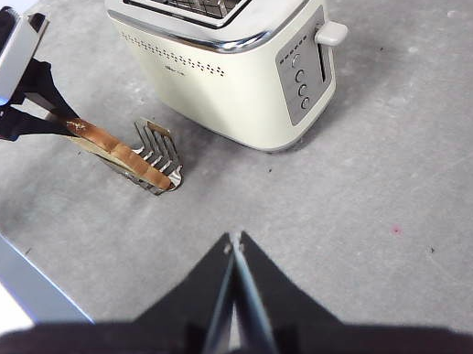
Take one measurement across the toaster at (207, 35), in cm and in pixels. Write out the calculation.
Physical size ≈ 26.2 cm
Endpoints: (108, 15), (332, 62)
Size in pixels = sqrt((332 - 108)^2 + (62 - 15)^2) = 229 px
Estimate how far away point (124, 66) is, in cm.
70.9
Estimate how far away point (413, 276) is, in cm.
38.5
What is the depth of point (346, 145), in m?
0.489
